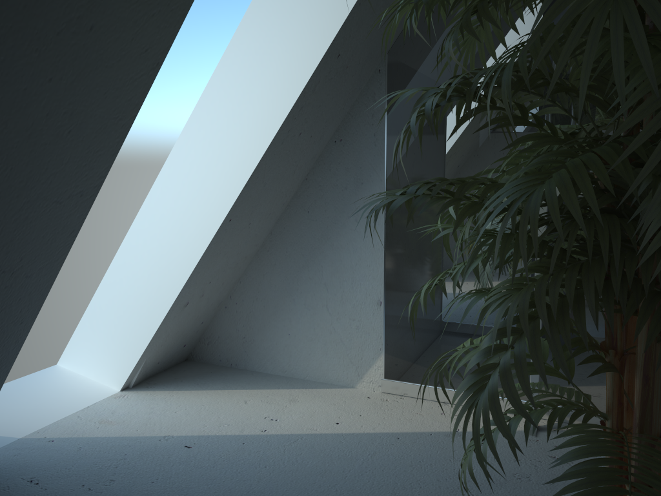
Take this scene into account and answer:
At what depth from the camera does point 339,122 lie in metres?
2.31

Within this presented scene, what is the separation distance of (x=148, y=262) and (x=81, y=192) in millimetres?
907

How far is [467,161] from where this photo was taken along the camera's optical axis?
2.13m

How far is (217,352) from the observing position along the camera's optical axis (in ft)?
8.93

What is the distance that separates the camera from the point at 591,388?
6.72 ft

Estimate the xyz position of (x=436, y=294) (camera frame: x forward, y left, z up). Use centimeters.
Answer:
(224, -42, -18)

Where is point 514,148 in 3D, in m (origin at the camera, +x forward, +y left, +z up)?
(1.08, -0.35, 0.19)

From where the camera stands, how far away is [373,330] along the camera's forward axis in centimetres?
237

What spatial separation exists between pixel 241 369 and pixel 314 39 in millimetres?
1530

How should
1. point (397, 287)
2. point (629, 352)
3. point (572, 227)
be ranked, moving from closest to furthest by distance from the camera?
1. point (572, 227)
2. point (629, 352)
3. point (397, 287)

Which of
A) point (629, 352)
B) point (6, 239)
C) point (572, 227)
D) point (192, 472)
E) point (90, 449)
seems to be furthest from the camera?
point (90, 449)

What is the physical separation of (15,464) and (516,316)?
1.73 metres

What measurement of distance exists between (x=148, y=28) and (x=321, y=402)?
1.58m

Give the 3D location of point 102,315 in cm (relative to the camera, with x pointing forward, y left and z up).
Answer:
(240, 95, -28)

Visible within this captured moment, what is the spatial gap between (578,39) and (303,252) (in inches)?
77.2

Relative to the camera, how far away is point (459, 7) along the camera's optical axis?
3.33 feet

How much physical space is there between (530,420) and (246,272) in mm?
1986

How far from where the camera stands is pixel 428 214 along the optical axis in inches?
87.1

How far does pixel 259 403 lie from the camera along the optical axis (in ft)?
7.47

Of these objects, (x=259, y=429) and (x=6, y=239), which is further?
(x=259, y=429)

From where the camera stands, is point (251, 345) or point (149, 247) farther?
point (251, 345)

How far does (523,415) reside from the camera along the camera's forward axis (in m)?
0.72

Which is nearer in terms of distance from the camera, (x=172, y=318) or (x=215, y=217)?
(x=215, y=217)
